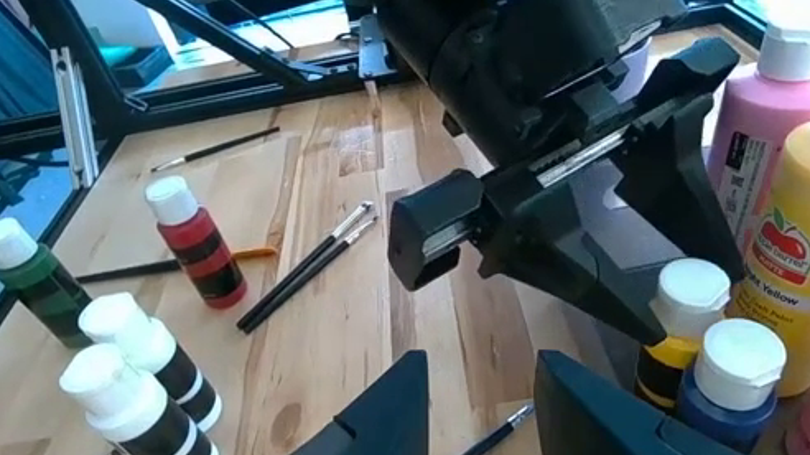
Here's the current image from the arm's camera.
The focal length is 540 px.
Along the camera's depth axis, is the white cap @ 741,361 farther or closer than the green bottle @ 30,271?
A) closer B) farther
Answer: A)
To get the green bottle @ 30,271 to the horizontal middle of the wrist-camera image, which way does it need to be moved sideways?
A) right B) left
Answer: A)
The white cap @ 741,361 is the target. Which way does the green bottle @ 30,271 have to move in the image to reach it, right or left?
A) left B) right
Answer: B)
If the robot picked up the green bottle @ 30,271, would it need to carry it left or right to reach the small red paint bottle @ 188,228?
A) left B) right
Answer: B)
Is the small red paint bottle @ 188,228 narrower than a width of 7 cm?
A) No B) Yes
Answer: B)
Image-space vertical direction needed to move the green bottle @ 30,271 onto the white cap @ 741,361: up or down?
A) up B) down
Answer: B)
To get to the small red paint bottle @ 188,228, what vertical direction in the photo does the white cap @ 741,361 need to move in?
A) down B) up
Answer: B)
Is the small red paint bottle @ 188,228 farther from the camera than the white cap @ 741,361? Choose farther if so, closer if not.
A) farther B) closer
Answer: A)
